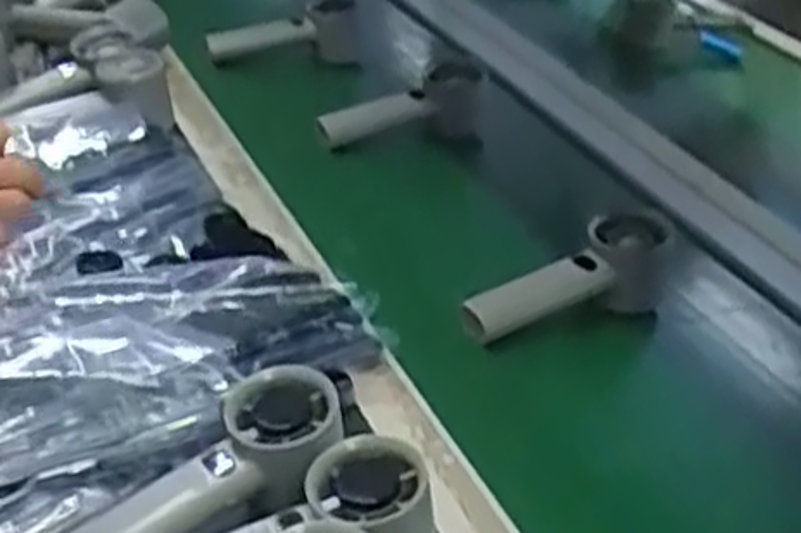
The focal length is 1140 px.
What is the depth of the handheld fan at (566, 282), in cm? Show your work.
Edge pixels: (461, 304), (667, 262)
Physical span ≈ 14.3 cm
Apparent span = √((667 − 461)² + (304 − 262)²) = 210 px
Depth = focal length × physical span ÷ apparent span = 1140 × 14.3 ÷ 210 = 77.6 cm
